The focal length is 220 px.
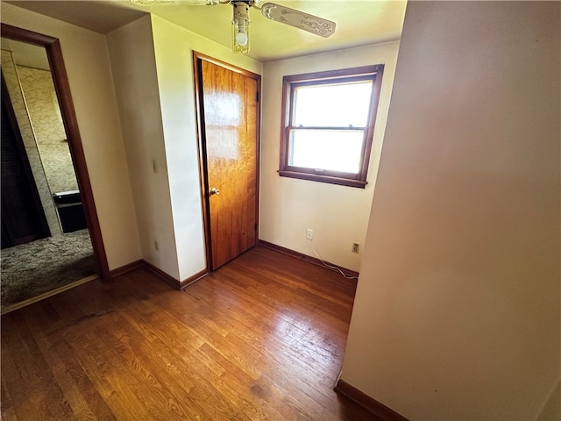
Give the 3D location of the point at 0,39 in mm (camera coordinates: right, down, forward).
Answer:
(-2810, -1711, 2225)

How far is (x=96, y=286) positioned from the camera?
2.17 m

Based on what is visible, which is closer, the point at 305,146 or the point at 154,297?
the point at 154,297

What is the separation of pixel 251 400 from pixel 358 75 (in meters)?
2.54

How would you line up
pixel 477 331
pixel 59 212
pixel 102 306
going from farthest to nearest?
pixel 59 212
pixel 102 306
pixel 477 331

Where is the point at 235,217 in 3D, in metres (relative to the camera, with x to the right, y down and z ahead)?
(-0.53, 0.09, 2.59)

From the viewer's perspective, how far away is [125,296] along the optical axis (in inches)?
80.1

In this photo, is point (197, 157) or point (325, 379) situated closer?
point (325, 379)

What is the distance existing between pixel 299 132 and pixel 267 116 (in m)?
0.44

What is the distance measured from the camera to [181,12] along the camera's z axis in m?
1.43

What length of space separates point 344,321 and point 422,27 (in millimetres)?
1908

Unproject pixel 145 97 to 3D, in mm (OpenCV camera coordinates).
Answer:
(-1065, -886, 1743)

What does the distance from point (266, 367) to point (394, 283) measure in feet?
3.35

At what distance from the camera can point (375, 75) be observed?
1905 mm

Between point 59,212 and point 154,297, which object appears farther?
point 59,212

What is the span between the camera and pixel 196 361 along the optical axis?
1.48 meters

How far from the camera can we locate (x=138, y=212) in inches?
91.7

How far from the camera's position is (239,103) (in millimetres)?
2266

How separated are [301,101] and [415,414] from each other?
2.60 meters

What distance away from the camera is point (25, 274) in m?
2.30

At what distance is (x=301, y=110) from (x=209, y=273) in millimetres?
2028

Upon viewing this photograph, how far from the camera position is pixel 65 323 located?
1.73 m

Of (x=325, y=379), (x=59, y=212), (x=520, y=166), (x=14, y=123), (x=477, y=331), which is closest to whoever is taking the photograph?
(x=520, y=166)
